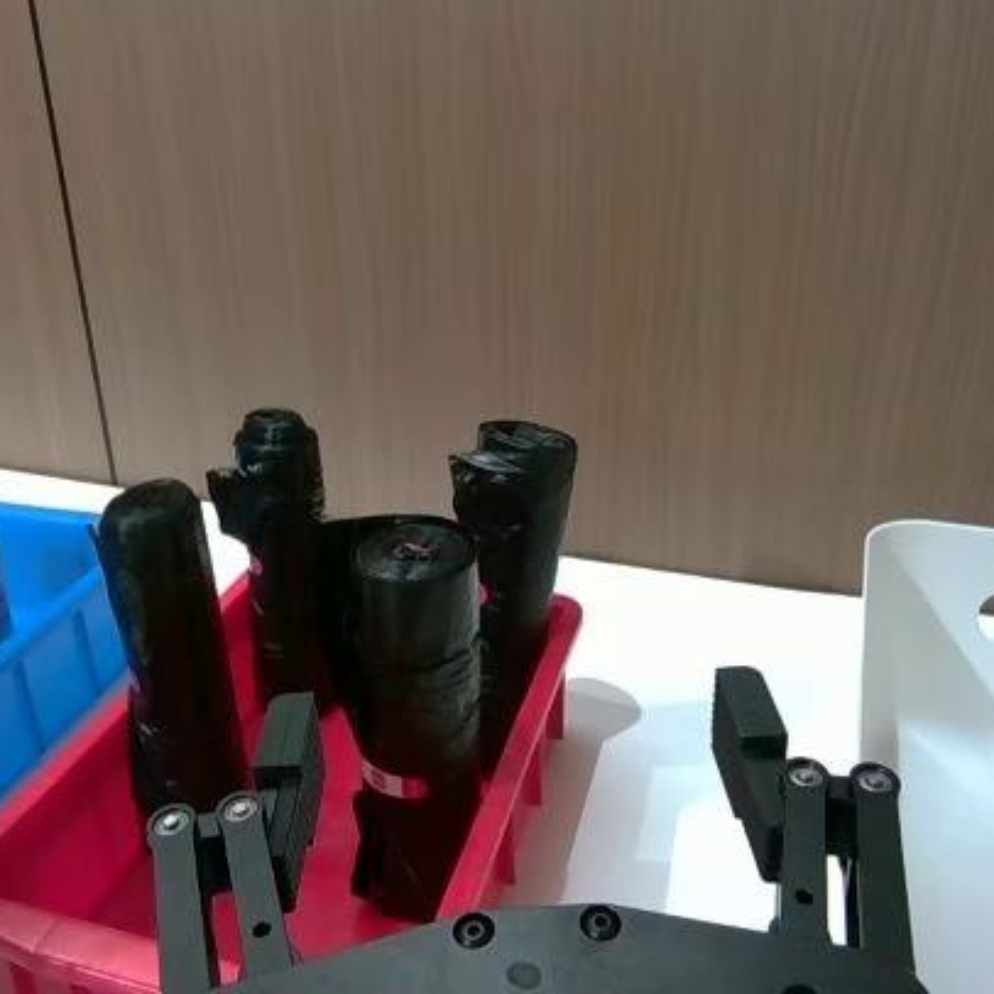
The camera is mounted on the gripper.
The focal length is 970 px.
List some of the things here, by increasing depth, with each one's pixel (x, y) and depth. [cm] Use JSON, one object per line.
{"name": "black plastic bag roll", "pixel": [412, 694], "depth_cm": 33.9}
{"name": "black plastic bag roll", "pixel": [153, 547], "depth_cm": 36.1}
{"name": "black plastic bag roll", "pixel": [512, 493], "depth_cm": 42.2}
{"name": "black plastic bag roll", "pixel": [272, 498], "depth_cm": 44.9}

